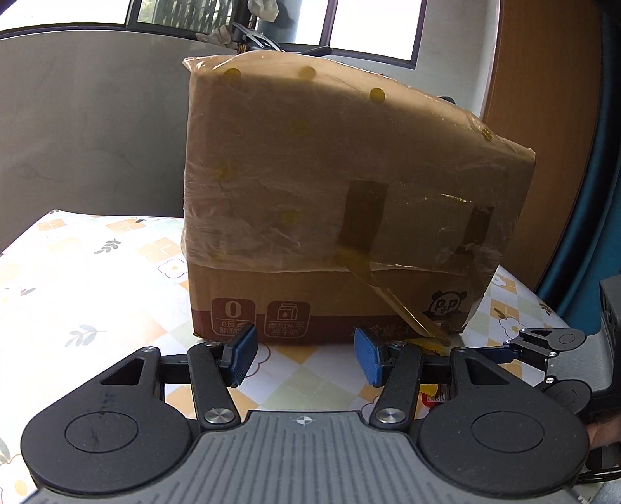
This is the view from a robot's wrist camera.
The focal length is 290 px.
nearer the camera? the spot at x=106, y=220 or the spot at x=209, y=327 The spot at x=209, y=327.
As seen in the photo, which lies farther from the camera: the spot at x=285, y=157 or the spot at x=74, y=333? The spot at x=74, y=333.
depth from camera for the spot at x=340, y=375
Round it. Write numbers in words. Twenty-four centimetres.
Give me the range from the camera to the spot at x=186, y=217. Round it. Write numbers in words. Eighteen centimetres.
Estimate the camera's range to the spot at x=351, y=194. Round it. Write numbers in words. Nineteen centimetres.
